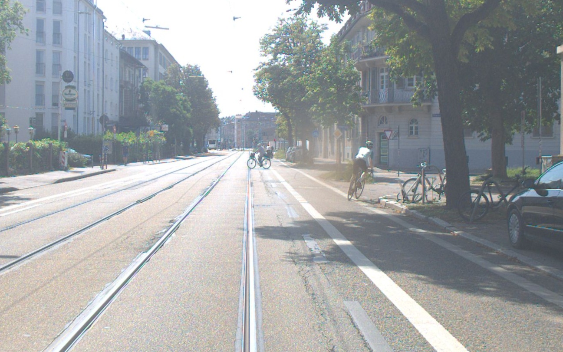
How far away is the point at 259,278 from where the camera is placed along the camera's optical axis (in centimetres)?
822

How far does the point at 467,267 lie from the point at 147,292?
14.2 feet

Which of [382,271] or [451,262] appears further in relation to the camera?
[451,262]

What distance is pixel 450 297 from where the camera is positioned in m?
7.39

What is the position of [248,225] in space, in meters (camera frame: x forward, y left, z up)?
(13.50, 0.65, -0.91)

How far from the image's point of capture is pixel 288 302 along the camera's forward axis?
6.88 m

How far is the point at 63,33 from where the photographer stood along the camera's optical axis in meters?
62.7

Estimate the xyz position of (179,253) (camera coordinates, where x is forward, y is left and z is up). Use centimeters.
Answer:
(1004, 145, -105)

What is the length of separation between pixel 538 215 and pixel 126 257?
6057 millimetres

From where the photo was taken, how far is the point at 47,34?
61746 mm

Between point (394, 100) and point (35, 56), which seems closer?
point (394, 100)

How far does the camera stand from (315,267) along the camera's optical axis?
9.02 meters

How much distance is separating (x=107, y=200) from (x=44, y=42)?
46.7m

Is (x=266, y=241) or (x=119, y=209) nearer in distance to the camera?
(x=266, y=241)

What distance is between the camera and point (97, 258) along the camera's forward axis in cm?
942

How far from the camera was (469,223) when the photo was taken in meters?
14.1

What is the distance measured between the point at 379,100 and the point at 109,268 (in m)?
46.0

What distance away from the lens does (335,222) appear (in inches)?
572

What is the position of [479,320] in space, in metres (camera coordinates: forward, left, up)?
(6.35, -1.75, -1.21)

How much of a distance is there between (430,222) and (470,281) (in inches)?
274

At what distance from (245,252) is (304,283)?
2422 mm

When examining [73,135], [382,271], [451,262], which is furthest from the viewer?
[73,135]

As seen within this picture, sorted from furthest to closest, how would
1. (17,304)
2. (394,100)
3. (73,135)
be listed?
(73,135) > (394,100) > (17,304)
